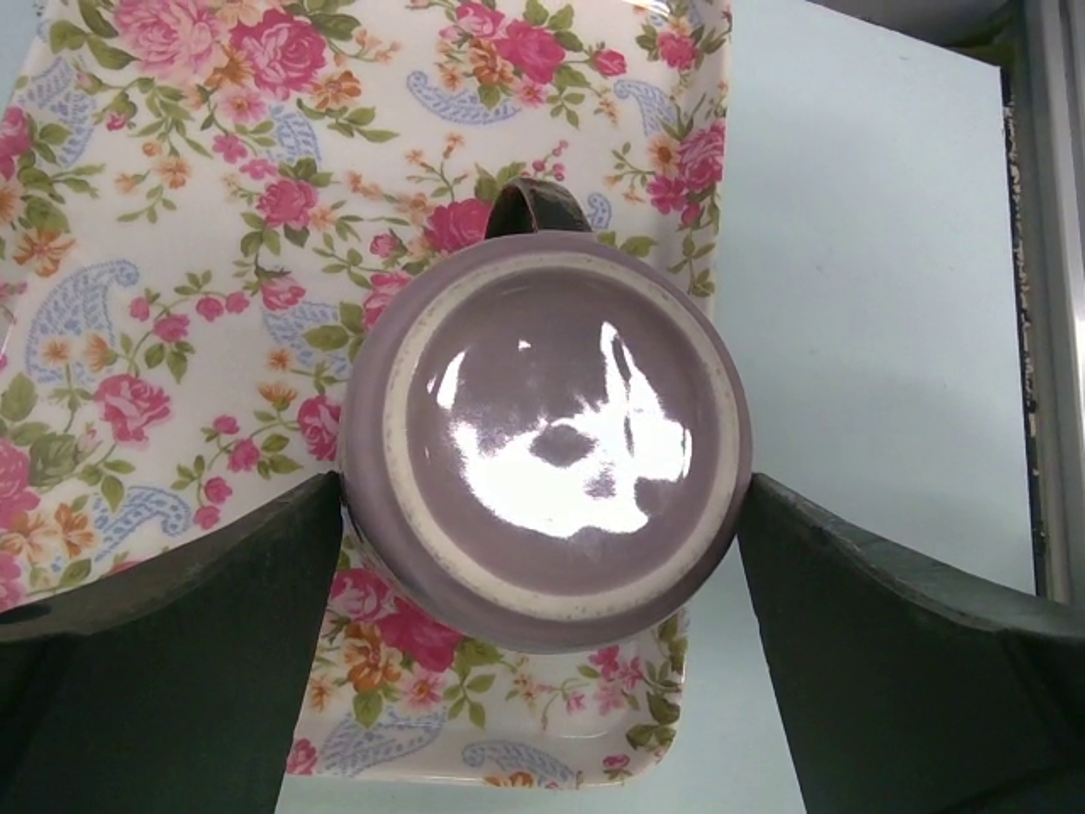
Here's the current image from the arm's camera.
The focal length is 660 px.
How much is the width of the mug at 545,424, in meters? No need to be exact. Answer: 0.08
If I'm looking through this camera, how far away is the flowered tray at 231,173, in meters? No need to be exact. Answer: 0.20
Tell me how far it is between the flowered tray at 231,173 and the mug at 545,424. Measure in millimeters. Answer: 146
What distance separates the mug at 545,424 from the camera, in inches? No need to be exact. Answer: 5
